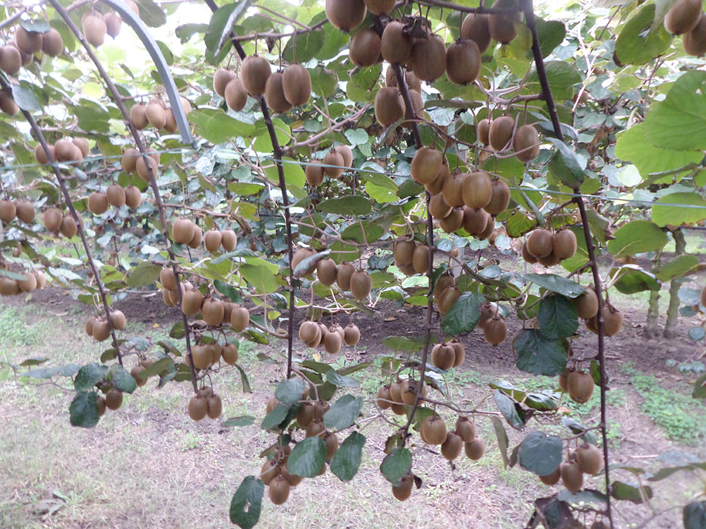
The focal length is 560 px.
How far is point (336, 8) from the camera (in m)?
0.746
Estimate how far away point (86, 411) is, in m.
1.266
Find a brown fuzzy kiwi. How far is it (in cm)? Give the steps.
Pixel: (429, 58)
Endpoints: (426, 80), (430, 34)
Size in pixels = sqrt((430 - 426)^2 + (80 - 34)^2) = 46 px
True size ≈ 6.4 cm
Depth = focal length * true size / size in pixels = 560 * 6.4 / 46 = 77.9 cm
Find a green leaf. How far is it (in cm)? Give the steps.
Pixel: (637, 238)
Endpoints: (608, 245), (665, 233)
Size in pixels = sqrt((665 - 608)^2 + (245 - 233)^2) = 58 px
True size ≈ 9.6 cm
Depth = focal length * true size / size in pixels = 560 * 9.6 / 58 = 92.7 cm
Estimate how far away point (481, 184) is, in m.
0.808
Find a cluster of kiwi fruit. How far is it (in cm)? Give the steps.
Pixel: (264, 84)
Endpoints: (213, 83), (310, 86)
Size in pixels = sqrt((310 - 213)^2 + (86 - 83)^2) = 97 px
True size ≈ 16.1 cm
Depth = focal length * true size / size in pixels = 560 * 16.1 / 97 = 92.9 cm
